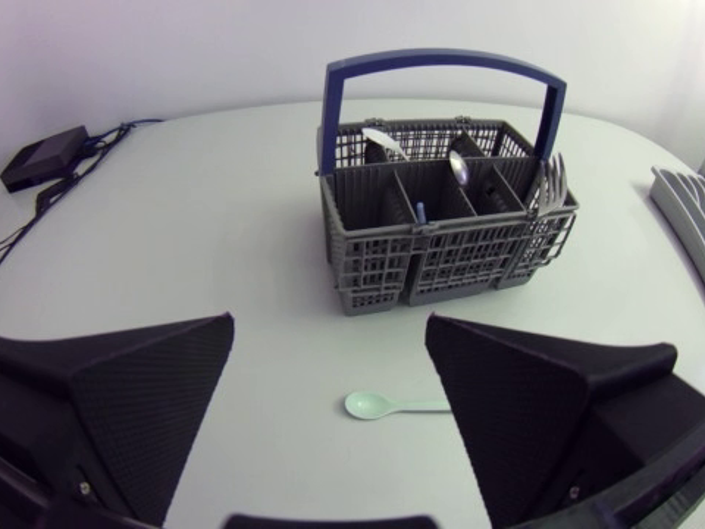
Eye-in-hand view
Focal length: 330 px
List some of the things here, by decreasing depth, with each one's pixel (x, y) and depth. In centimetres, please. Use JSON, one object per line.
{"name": "metal spoon", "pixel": [381, 138], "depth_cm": 30.9}
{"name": "metal spoon", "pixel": [457, 163], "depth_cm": 26.2}
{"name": "metal spoon", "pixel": [364, 406], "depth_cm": 25.0}
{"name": "gray dishwasher cutlery basket", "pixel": [329, 207], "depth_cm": 24.3}

